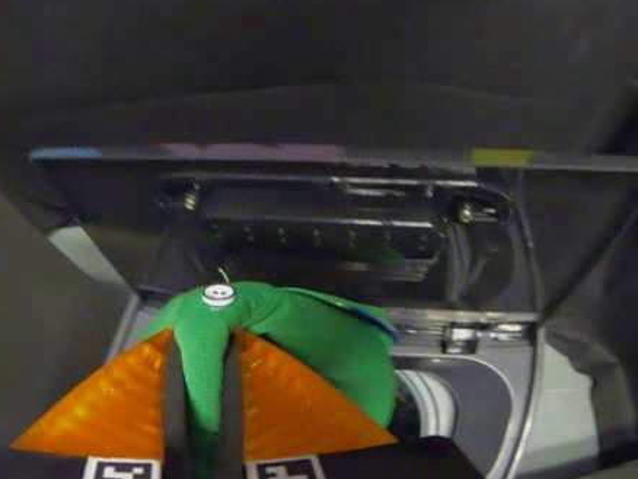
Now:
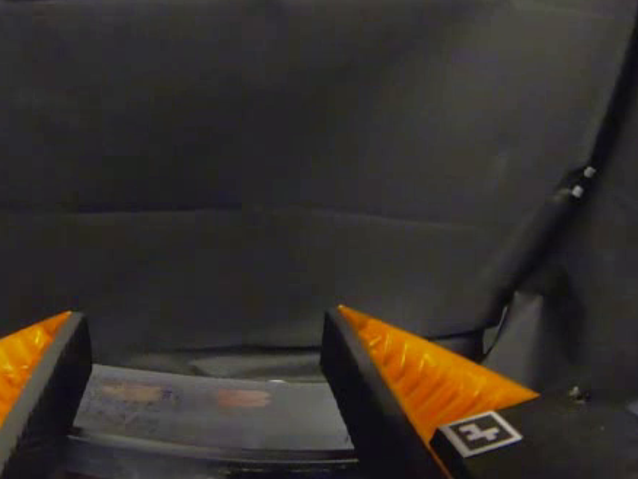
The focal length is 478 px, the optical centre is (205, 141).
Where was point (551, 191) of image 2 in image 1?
[631, 76]
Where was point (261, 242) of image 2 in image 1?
[366, 118]
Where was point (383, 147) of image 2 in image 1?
[473, 30]
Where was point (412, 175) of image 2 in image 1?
[501, 57]
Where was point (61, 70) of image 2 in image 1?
out of view
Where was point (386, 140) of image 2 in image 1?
[476, 24]
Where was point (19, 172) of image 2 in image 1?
[140, 66]
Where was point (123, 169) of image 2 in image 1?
[236, 56]
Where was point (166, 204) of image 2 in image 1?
[278, 85]
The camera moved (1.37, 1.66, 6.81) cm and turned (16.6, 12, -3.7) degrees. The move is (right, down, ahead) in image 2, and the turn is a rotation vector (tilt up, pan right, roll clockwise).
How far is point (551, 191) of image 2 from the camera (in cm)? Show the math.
In image 1: (631, 76)
Lens distortion: too large to triangulate
Estimated depth ~ 65.9 cm
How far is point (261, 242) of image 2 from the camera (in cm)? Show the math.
In image 1: (366, 118)
Lens distortion: too large to triangulate
Estimated depth ~ 74.8 cm
